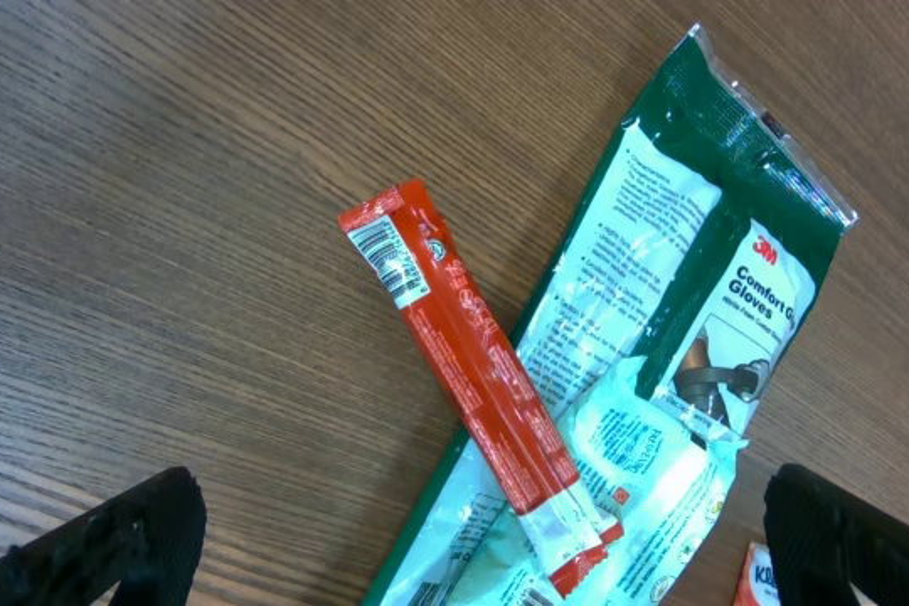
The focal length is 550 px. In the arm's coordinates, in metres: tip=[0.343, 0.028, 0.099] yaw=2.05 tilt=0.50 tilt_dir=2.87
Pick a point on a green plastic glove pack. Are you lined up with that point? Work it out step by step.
Green plastic glove pack: at (667, 310)
Where the gripper would land: (376, 366)
Offset right in the image: about 0.120 m
Offset up in the image: about 0.019 m
Image right, in the arm's axes = (cos(yaw), sin(yaw)) = (cos(2.05), sin(2.05)) = (-0.461, 0.887)
Image up, in the arm's axes = (-sin(yaw), cos(yaw)) = (-0.887, -0.461)
Move = offset right * image right + offset up * image up = 0.120 * (-0.461, 0.887) + 0.019 * (-0.887, -0.461) = (-0.072, 0.098) m
New position = tip + move = (0.343, 0.028) + (-0.072, 0.098) = (0.271, 0.126) m
Distance to move = sqrt((-0.072)^2 + 0.098^2) = 0.122 m
Lined up (within 0.02 m)? 0.122 >= 0.02, so no
